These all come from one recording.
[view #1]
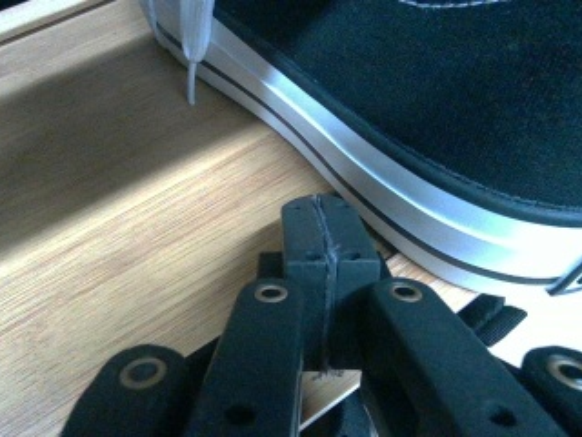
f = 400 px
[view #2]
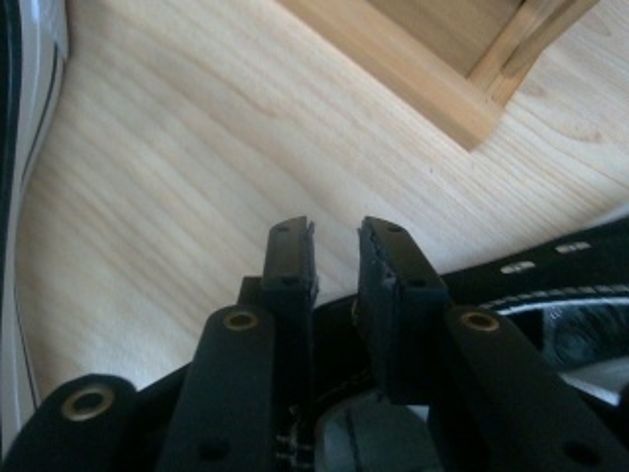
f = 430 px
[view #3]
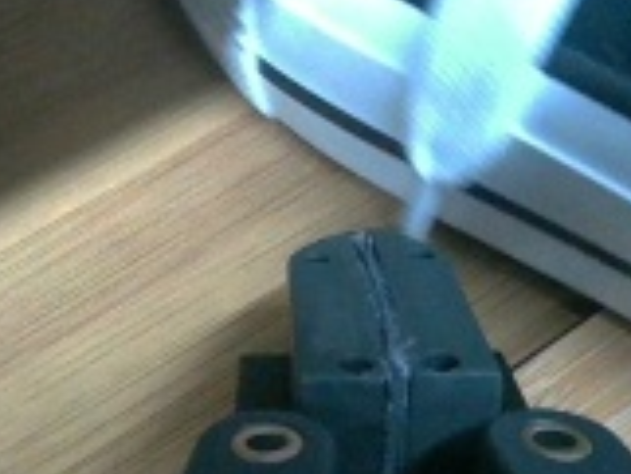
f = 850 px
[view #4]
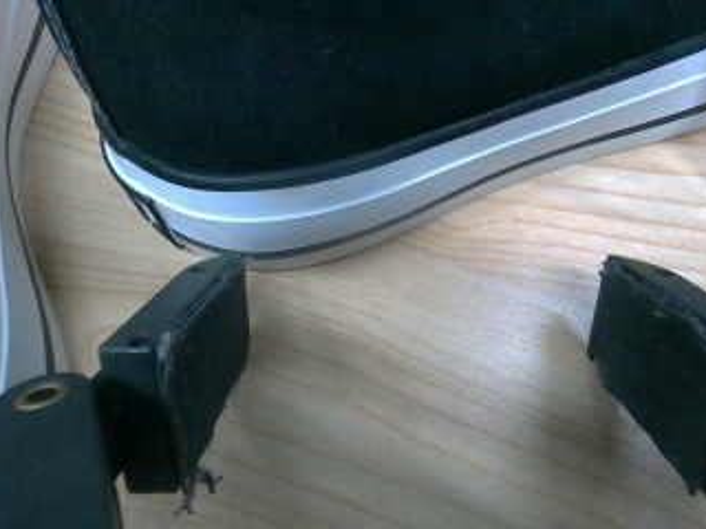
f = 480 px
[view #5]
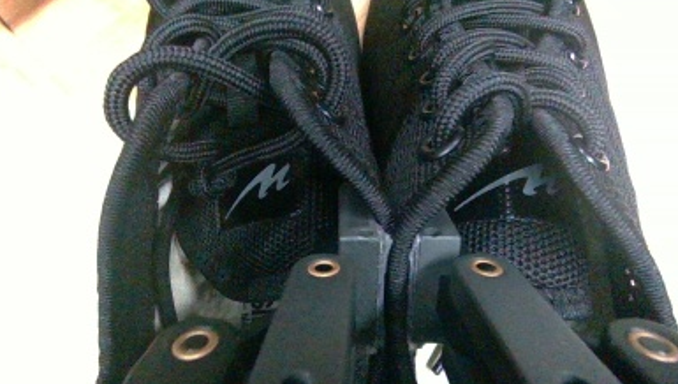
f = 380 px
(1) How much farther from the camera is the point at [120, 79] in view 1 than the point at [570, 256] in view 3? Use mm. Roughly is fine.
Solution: 50 millimetres
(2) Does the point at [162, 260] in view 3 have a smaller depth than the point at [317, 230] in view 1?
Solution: No
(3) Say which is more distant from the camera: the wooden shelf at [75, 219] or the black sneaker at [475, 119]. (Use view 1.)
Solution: The wooden shelf
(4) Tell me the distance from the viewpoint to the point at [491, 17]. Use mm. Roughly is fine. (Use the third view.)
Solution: Around 102 millimetres
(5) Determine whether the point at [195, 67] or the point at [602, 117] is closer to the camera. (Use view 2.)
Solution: The point at [195, 67]
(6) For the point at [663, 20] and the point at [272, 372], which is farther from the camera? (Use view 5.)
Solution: The point at [663, 20]
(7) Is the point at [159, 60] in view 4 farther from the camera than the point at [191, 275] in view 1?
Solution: No
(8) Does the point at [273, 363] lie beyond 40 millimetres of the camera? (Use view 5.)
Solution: Yes
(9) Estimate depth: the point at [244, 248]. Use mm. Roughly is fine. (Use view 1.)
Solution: Around 118 millimetres
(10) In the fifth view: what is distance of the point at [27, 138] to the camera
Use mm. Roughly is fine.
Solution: Around 203 millimetres
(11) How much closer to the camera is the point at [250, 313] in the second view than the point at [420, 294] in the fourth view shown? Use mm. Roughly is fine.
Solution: 36 millimetres
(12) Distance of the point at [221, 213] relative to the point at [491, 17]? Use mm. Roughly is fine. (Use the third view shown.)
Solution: Around 51 millimetres
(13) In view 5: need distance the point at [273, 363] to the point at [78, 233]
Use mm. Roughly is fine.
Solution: Around 185 millimetres
